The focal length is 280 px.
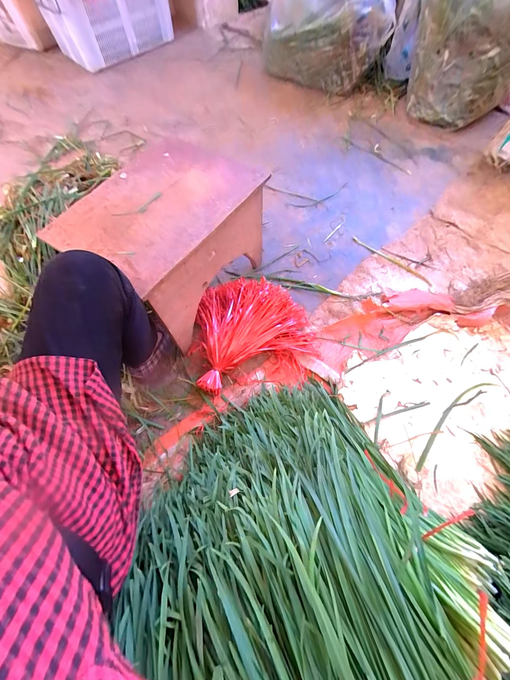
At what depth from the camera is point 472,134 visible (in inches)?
51.32

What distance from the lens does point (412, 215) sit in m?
1.051

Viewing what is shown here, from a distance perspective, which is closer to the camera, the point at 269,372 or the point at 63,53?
the point at 269,372

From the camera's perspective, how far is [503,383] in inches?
30.03

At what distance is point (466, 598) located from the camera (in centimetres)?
38.4

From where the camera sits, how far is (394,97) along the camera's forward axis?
143.7 centimetres

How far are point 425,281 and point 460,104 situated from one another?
0.985 meters

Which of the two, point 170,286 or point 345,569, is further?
point 170,286

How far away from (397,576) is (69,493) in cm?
42.2

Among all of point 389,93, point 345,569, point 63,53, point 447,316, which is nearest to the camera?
point 345,569

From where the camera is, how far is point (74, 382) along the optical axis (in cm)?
36.6

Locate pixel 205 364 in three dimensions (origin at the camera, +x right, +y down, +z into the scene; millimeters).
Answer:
(-144, 72, 808)

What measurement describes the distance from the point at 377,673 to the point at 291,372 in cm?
55.8

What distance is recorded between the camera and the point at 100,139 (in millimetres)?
1375

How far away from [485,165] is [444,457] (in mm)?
1307

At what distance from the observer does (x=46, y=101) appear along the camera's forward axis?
4.875 ft

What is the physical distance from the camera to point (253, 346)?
77.4 centimetres

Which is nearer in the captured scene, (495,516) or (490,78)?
(495,516)

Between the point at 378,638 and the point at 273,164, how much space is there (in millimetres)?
1358

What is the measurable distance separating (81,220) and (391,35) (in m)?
1.800

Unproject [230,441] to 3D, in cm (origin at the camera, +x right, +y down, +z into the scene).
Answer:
(-5.3, 22.2, 59.9)

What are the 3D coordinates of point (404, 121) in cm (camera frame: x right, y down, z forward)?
(74.4, -109.3, 137.3)

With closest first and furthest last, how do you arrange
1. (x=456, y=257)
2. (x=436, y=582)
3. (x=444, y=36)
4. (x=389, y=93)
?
(x=436, y=582) → (x=456, y=257) → (x=444, y=36) → (x=389, y=93)
